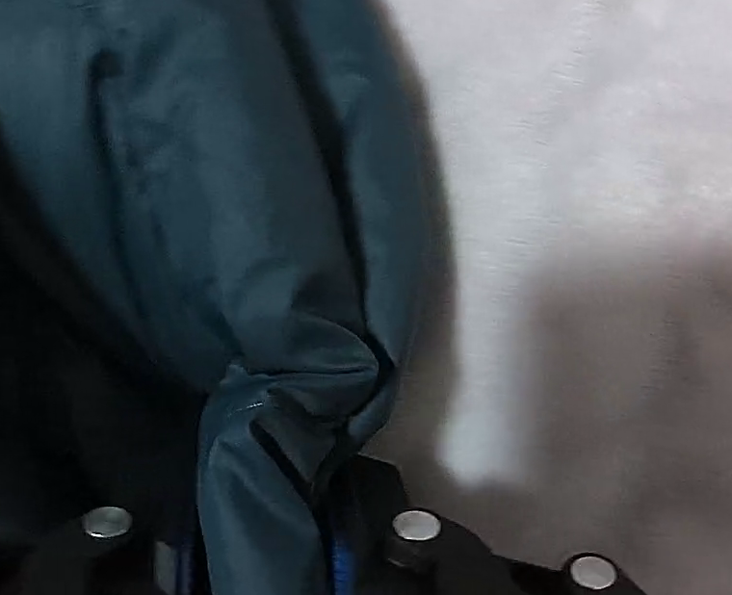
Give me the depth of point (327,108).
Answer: Seen from the camera, point (327,108) lies at a depth of 11.4 centimetres.
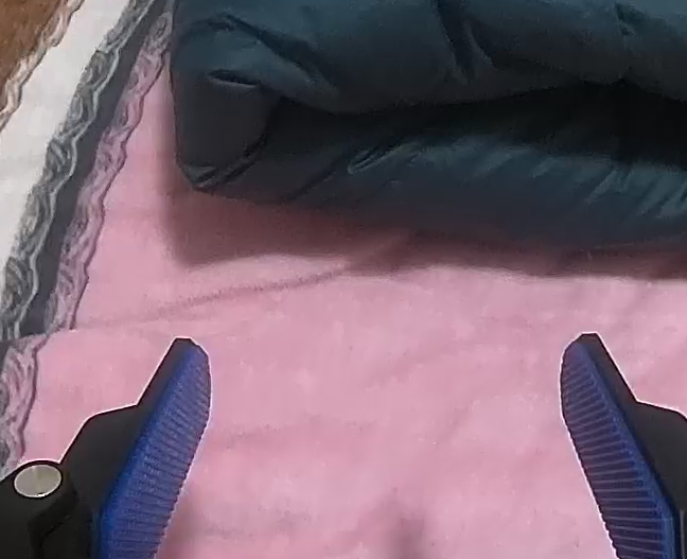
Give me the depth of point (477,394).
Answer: Seen from the camera, point (477,394) lies at a depth of 21.8 centimetres.
